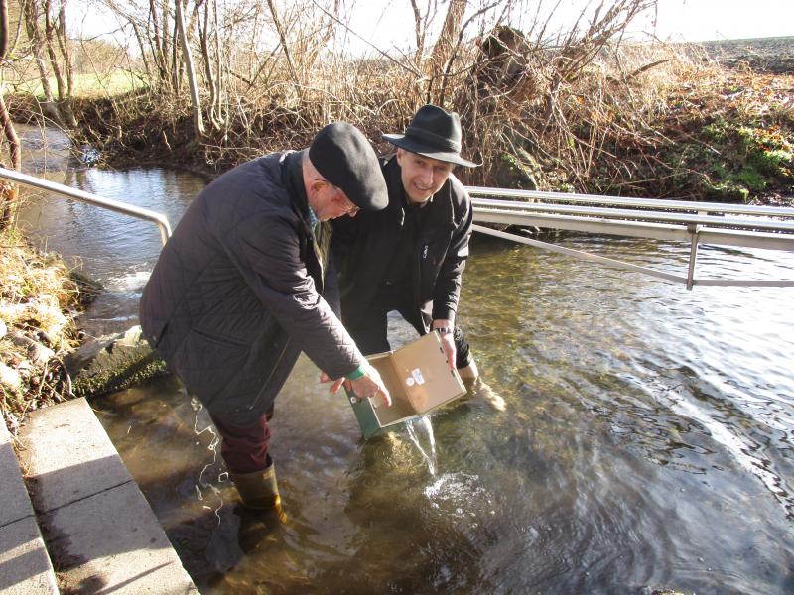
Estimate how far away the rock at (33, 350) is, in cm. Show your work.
Edges: (12, 335), (49, 361)
Real span ≈ 29.5 cm
Span in pixels = √((49 - 12)² + (361 - 335)²) = 45 px
Focal length ≈ 560 px
Depth = focal length × real span / span in pixels = 560 × 29.5 / 45 = 367.1 cm
